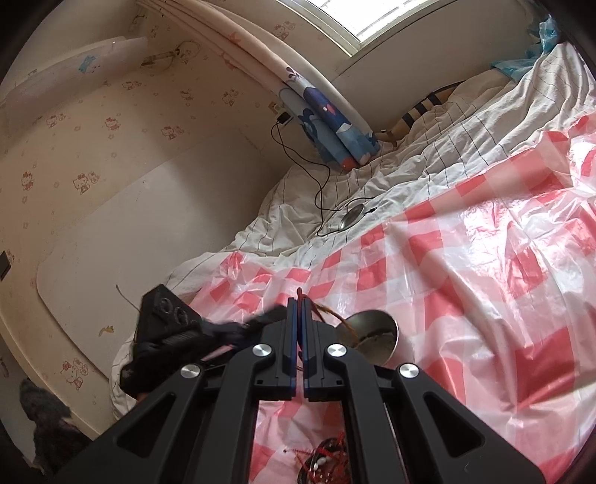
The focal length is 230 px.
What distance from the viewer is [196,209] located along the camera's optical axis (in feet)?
3.044

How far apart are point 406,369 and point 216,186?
1.109 metres

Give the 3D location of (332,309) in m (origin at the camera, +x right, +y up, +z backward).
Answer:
(0.053, -0.096, -0.359)

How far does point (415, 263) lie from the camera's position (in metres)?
0.305

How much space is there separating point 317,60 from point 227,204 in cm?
83.0

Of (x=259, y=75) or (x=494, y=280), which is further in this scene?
(x=259, y=75)

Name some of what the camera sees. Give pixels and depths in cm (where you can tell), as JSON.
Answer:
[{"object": "metal tin", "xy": [375, 331], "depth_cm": 26.0}, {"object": "red cord necklace", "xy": [300, 294]}, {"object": "white quilt", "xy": [410, 167], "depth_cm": 58.1}, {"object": "checked plastic sheet", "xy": [465, 280], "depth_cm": 19.8}]

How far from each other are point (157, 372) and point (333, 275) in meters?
0.368

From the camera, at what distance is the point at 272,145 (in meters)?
1.198

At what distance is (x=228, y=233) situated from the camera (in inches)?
38.89

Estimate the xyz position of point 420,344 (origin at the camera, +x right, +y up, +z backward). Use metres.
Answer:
(0.132, -0.103, -0.209)

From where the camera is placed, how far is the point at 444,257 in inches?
9.68

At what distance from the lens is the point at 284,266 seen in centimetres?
69.6

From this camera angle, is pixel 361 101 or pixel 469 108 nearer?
pixel 469 108

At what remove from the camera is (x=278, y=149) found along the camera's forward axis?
3.924ft

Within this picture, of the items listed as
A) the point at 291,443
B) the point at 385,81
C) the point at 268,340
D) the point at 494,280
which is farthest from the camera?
the point at 385,81

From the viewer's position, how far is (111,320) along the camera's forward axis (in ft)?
1.888

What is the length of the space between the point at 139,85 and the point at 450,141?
62.82 inches
